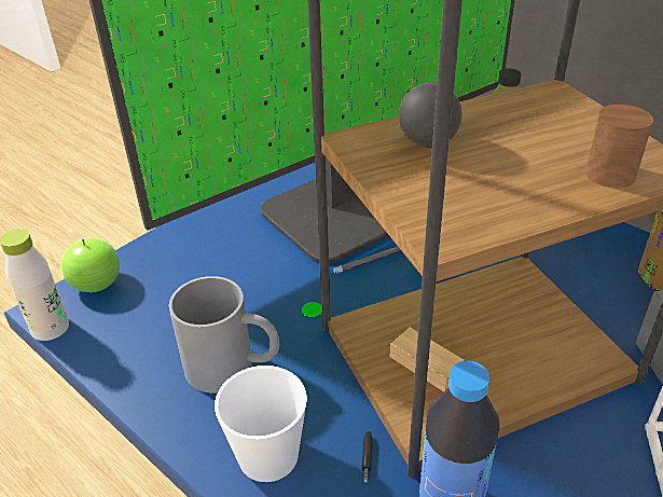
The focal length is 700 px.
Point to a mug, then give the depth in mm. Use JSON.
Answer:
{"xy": [216, 341], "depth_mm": 704}

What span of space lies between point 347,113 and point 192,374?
38.6cm

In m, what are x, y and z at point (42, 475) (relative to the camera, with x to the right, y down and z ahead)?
(-0.715, 0.563, 1.740)

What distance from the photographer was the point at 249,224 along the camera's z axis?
38.74 inches

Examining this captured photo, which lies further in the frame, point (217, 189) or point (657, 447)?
point (217, 189)

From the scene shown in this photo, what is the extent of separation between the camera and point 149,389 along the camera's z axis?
0.76m

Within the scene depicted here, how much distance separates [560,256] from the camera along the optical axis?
914 mm

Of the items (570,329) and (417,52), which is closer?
(570,329)

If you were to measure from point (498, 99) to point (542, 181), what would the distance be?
0.493ft

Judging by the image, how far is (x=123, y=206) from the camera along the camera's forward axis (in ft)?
8.64

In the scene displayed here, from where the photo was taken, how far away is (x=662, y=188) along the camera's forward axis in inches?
22.66

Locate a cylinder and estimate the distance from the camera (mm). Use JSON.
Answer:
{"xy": [618, 146], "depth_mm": 554}

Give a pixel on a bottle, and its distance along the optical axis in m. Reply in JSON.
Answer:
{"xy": [459, 441], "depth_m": 0.541}

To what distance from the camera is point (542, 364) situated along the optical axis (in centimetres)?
74.8

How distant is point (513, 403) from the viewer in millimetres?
709

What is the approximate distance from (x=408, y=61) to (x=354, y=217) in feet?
0.73

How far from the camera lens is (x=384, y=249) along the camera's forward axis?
934mm

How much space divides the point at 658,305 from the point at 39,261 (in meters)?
0.67

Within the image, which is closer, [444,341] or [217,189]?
[444,341]

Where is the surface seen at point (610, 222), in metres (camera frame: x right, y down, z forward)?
(0.226, -0.021, 0.562)
